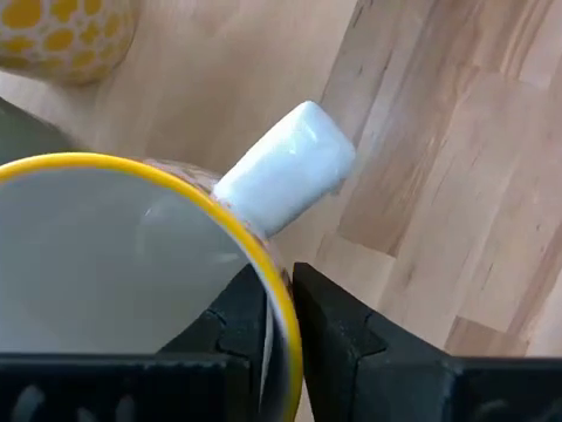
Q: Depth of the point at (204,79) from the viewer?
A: 7 inches
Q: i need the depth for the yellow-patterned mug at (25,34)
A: 5 inches
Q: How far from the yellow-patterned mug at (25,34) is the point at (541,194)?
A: 10 inches
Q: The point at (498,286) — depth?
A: 9 inches
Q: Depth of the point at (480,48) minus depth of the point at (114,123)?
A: 2 inches
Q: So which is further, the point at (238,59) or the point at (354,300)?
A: the point at (238,59)
